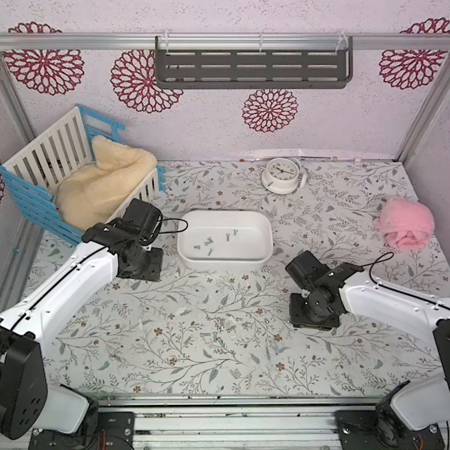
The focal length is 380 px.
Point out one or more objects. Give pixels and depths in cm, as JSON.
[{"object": "pink plush toy", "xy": [406, 225], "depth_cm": 96.8}, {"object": "white storage box", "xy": [211, 235], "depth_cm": 105.3}, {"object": "white alarm clock", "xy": [282, 175], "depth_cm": 115.1}, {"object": "cream plush cloth", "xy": [118, 167], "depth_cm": 111.7}]
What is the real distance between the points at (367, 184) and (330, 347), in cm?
54.7
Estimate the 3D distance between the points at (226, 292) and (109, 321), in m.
0.29
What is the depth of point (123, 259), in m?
0.60
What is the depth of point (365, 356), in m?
0.85
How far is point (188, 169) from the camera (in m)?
1.23
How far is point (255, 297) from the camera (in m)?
0.94
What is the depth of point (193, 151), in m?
1.26
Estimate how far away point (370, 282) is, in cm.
60.3
